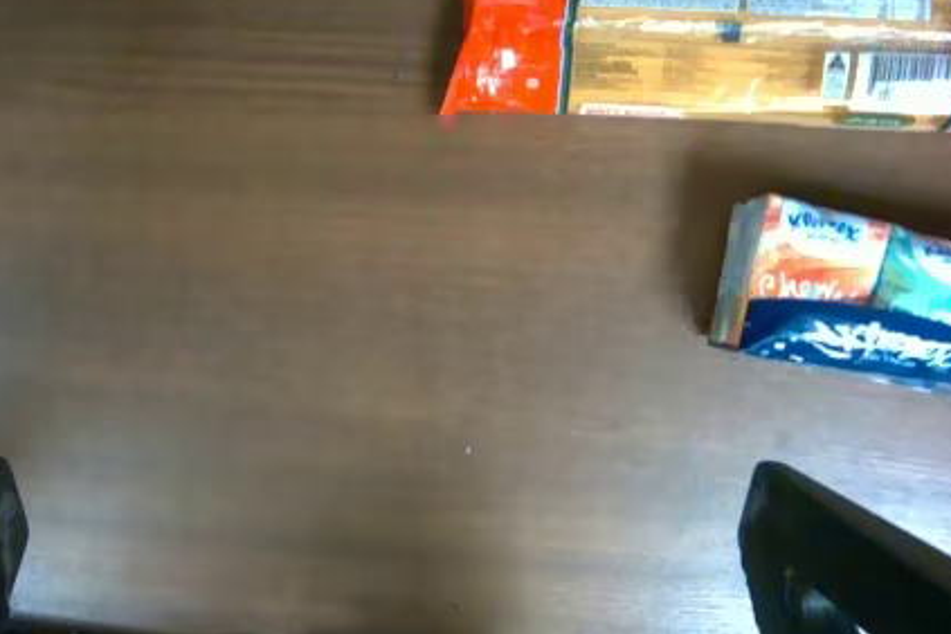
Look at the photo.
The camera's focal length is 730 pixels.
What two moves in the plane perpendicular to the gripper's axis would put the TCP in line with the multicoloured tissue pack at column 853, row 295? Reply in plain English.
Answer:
The sideways and vertical offset from the gripper's axis to the multicoloured tissue pack at column 853, row 295 is 7.8 inches right and 3.2 inches down.
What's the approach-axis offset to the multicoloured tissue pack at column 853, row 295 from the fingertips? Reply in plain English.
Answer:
Projected onto the approach axis, the distance from the fingertips to the multicoloured tissue pack at column 853, row 295 comes to 7.9 inches.
